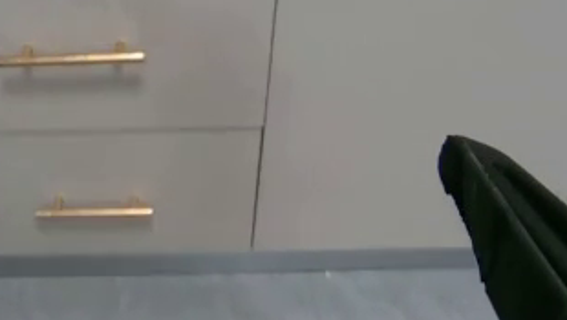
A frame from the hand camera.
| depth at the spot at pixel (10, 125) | 63 cm. |
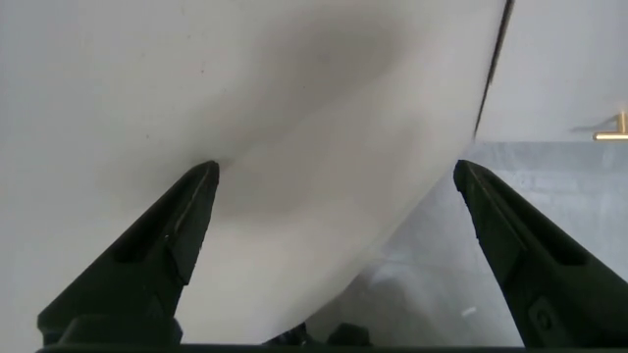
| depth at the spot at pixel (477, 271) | 59 cm. |
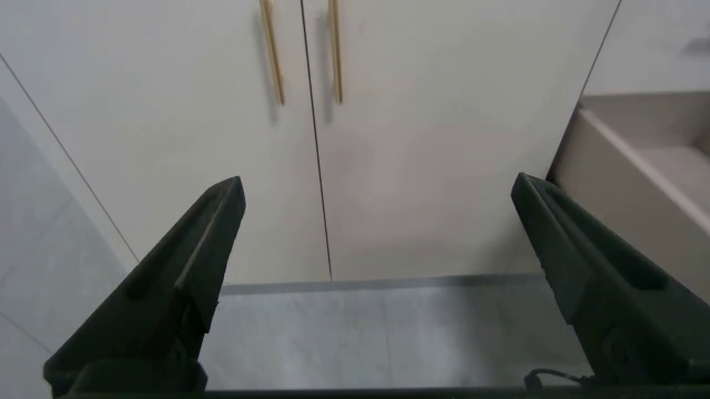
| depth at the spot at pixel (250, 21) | 43 cm. |
